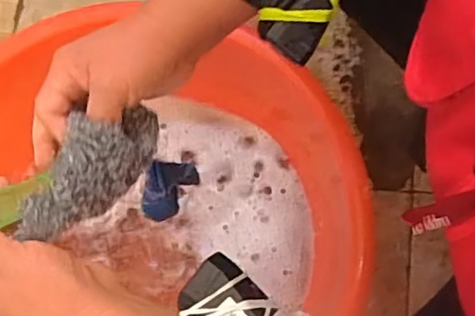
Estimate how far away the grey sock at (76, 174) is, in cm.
37.9
